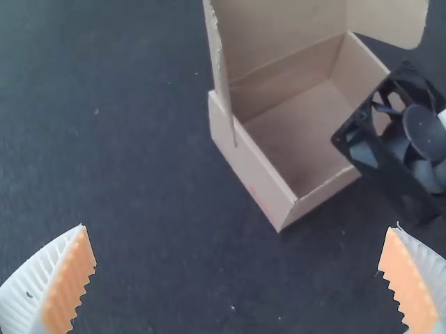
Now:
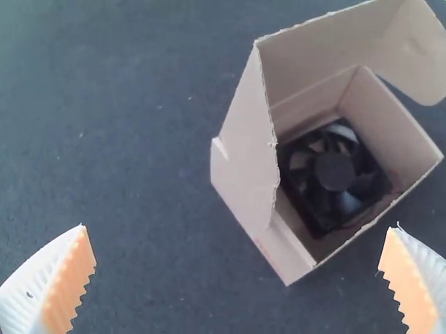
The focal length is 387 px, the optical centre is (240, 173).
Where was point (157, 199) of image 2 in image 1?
[168, 162]
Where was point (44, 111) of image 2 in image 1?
[61, 92]
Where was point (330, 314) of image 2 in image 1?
[331, 263]
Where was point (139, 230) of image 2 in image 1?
[153, 191]
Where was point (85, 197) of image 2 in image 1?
[102, 164]
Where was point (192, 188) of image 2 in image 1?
[200, 151]
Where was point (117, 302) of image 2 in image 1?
[133, 258]
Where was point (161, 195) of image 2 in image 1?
[172, 159]
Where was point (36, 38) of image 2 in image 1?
[50, 29]
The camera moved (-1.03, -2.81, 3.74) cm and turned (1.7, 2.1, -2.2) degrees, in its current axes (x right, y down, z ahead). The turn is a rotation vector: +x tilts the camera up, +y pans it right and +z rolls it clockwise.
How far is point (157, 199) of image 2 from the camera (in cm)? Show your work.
Match in image 1: (168, 162)
Lens distortion: small
Without the rotation = (168, 162) rotated by (-1.7, -2.1, 2.2) degrees = (154, 170)
Shift in y = 170 - 199 = -29 px
Pixels from centre = 170 - 173 = -3 px
Depth = (focal length * move down - pixels from centre * move ahead) / shift = (387 * (-2.81) - (-3) * 3.74) / (-29) = (-1087.47 - (-11.22)) / (-29) = -1076.25 / (-29) = 37.1 cm
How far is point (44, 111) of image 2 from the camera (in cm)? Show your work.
Match in image 1: (61, 92)
Lens distortion: too large to triangulate
Estimated depth: about 39.6 cm
